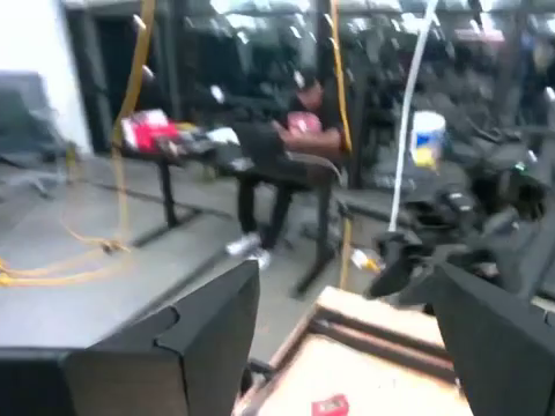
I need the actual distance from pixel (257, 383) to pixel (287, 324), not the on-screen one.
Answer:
That's roughly 5 ft.
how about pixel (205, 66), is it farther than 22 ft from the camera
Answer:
no
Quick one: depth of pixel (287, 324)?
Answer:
7 ft.
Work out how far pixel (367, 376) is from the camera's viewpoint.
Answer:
Somewhere near 2 ft.
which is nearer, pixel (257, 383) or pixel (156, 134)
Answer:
Pixel (257, 383), by the look of it.
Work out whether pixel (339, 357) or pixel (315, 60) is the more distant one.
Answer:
Pixel (315, 60), by depth.
